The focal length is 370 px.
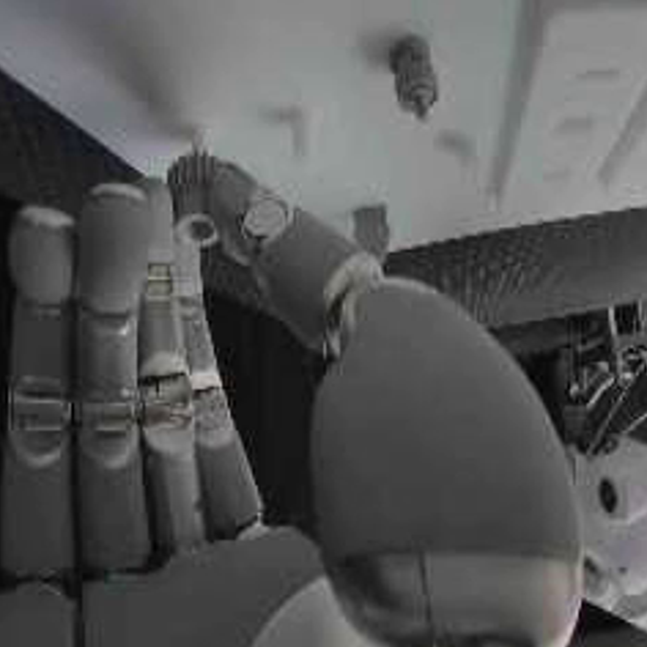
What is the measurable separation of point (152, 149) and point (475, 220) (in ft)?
0.623

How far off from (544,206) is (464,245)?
6.8 centimetres

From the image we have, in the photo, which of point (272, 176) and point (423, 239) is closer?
point (272, 176)

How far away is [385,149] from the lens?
0.502 ft

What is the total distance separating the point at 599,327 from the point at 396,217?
1.356m

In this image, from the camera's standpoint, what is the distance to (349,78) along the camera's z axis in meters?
0.114

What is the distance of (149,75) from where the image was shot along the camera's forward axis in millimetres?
99

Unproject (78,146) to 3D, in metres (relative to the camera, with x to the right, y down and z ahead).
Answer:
(-0.099, -0.059, 0.123)

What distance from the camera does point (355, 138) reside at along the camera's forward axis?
14.5 cm

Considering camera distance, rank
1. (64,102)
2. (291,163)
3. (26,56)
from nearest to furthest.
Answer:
(26,56)
(64,102)
(291,163)

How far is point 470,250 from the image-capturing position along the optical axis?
275mm

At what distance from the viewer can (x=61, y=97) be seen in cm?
9.5

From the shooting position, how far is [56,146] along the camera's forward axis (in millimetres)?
119

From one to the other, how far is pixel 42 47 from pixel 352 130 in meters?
0.113

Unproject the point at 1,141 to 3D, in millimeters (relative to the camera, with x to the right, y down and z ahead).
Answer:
(-128, -60, 105)

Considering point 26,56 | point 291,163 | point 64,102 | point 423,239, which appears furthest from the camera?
point 423,239

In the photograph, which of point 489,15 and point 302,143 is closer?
point 489,15

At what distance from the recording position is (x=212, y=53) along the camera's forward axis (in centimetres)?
9.8

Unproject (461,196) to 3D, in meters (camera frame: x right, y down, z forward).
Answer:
(0.077, -0.056, 0.194)

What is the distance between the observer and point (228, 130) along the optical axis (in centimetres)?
13.0

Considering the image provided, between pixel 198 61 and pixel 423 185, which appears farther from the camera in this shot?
pixel 423 185

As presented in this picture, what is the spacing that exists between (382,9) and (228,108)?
0.060 meters

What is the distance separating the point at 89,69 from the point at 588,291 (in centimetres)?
53.8
